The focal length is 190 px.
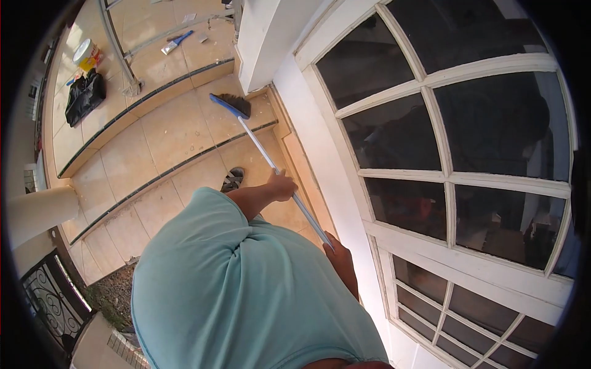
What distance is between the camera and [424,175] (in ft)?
1.257

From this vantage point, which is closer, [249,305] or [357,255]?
[249,305]

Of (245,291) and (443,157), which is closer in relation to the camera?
(245,291)

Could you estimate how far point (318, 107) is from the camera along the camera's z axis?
626mm

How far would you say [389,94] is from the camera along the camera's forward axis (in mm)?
364

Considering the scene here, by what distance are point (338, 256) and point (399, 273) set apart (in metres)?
2.119

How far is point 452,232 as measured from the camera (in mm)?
355

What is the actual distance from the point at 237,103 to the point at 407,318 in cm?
156.5

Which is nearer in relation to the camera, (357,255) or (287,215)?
(357,255)

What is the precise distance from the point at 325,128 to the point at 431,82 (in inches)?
17.52

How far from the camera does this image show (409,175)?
0.430 m

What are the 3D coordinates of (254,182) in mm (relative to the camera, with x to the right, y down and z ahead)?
(-287, -65, 1262)

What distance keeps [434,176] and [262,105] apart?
3.252ft

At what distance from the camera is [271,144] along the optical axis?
50.34 inches

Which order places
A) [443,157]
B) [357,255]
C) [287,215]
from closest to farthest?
[443,157], [357,255], [287,215]

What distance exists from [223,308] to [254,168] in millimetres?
1212

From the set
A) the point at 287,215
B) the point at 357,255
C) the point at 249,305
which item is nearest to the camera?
the point at 249,305

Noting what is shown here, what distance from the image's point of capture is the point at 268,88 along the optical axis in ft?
3.177

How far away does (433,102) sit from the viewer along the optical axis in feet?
0.896

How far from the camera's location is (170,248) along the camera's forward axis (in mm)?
130

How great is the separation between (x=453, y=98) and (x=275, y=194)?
0.569m

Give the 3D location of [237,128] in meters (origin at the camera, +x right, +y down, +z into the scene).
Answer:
(-0.338, -0.367, 1.016)

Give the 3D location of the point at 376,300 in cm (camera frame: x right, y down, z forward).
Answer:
(51.7, 69.8, 100.3)
